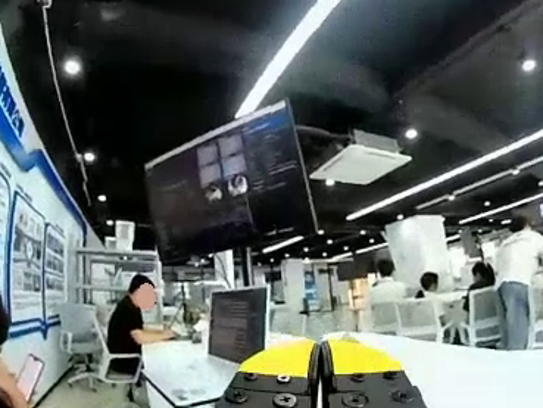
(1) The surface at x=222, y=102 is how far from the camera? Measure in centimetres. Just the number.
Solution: 292.1
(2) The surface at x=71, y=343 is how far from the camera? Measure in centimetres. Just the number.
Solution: 274.4
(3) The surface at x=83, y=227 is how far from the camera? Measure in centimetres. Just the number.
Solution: 482.3
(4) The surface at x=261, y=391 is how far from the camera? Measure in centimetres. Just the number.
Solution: 7.5
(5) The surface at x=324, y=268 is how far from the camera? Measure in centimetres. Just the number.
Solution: 522.0
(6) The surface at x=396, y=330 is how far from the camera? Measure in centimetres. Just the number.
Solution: 290.9
